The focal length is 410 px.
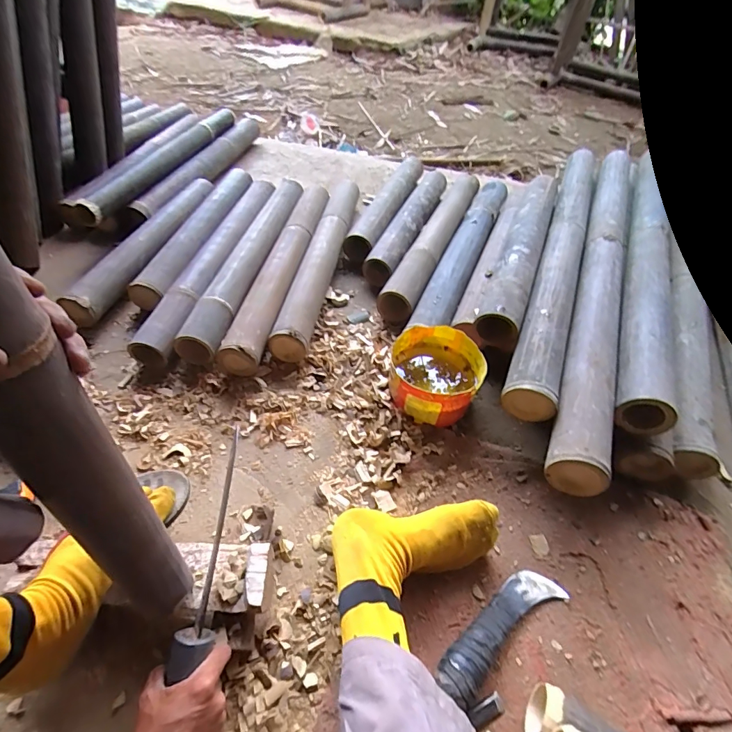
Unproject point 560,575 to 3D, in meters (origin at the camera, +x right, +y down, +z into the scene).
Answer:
(0.256, 0.275, 0.540)

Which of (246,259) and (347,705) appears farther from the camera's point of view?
(246,259)

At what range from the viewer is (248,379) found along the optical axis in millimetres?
708

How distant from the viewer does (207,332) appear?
70.9 centimetres

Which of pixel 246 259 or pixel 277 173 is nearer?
pixel 246 259

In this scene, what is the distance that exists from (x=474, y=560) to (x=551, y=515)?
5.38 inches

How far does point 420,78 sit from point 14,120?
1518 millimetres

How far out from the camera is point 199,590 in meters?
0.460

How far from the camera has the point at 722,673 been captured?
0.480 m

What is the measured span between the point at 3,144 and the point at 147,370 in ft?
1.835

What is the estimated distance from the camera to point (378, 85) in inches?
67.84

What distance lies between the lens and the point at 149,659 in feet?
1.504

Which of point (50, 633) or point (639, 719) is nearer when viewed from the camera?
point (50, 633)

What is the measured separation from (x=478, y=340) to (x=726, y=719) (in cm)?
56.2

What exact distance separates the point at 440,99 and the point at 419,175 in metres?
0.903

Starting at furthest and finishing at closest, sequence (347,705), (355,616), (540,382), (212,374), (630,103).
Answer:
(630,103) > (212,374) > (540,382) > (355,616) > (347,705)

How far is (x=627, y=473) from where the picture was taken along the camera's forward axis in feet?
2.038

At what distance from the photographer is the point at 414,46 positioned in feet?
5.876

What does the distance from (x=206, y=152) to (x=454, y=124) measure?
1080mm

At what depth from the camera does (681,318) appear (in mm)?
773

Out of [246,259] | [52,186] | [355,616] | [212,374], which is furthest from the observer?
[52,186]

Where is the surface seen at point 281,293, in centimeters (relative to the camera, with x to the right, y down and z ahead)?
(-15.9, -13.5, 77.1)

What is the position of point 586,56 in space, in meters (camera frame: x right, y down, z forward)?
(1.058, -1.481, 1.966)
